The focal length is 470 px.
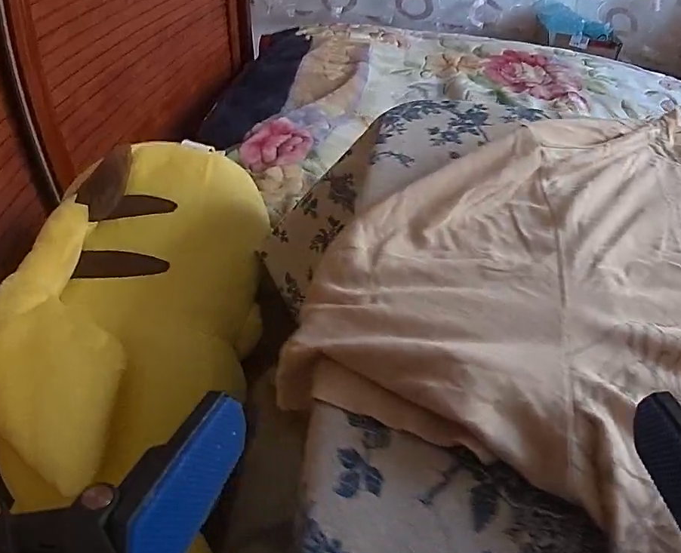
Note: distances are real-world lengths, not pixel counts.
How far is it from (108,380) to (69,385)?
2.7 centimetres

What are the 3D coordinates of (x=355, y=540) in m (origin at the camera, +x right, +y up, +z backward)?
(0.001, -0.084, -0.133)

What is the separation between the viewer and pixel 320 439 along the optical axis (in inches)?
6.25

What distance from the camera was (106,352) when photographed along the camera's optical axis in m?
0.271

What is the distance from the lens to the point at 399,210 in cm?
24.1

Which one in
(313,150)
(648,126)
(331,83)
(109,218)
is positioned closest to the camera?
(648,126)

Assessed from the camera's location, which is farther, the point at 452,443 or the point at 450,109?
the point at 450,109

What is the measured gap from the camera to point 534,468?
133 millimetres

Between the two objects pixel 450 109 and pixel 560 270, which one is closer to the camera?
pixel 560 270

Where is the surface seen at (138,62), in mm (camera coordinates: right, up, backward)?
(-361, 350, -679)

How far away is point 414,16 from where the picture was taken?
1.739 m

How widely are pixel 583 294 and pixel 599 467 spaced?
0.089 m

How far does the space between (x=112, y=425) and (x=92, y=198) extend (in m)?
0.198

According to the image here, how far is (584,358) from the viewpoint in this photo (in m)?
0.162

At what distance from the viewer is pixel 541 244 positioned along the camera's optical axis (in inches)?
8.60

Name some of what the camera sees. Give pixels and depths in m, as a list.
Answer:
- yellow plush toy (119, 305): 0.330 m
- beige T-shirt (634, 290): 0.192 m
- floral quilt (506, 71): 1.022 m

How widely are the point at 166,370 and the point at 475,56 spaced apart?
1104mm

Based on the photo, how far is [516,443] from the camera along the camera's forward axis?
138mm
